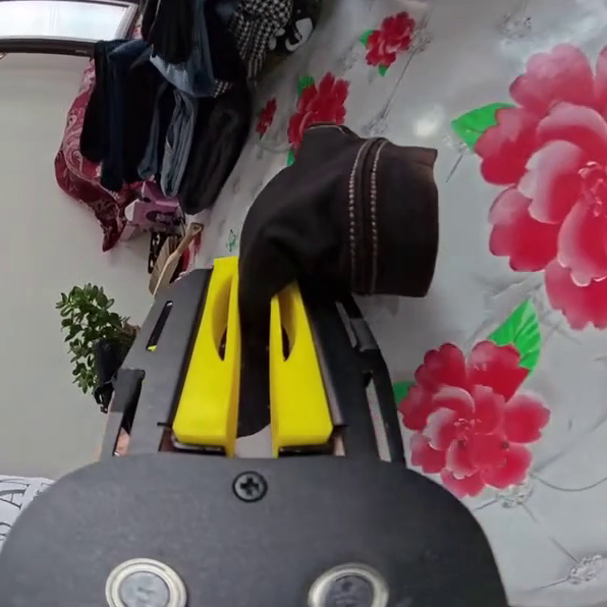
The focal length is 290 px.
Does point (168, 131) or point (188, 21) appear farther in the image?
point (168, 131)

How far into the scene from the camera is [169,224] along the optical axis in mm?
1184

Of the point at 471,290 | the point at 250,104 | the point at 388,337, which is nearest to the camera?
the point at 471,290

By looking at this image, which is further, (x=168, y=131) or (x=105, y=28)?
(x=105, y=28)

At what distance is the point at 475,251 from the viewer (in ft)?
0.753

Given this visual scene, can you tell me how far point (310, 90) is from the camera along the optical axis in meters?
0.403

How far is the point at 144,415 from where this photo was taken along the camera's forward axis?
6.0 cm

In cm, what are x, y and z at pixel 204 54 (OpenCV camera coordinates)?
(-14.5, -41.1, 33.7)

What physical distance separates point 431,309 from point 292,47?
53.6 cm

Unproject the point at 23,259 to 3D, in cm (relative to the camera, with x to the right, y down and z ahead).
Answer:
(-144.3, -18.9, 100.3)

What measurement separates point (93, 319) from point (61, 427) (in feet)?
2.578

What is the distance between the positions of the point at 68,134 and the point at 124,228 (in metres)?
0.571

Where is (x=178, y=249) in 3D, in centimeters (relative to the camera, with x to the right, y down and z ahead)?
(-44.8, -19.3, 94.8)

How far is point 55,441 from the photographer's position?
1023 mm

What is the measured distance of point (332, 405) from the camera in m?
0.072

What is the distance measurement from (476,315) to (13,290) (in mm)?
1770

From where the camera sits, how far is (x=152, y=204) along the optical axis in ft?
3.461

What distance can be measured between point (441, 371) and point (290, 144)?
0.423 m

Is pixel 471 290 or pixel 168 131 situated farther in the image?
pixel 168 131

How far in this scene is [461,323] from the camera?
0.241m

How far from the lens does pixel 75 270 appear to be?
1.183m

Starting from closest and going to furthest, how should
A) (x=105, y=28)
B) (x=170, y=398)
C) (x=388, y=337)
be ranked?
(x=170, y=398)
(x=388, y=337)
(x=105, y=28)

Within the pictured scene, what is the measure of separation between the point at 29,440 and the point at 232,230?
1.535 meters
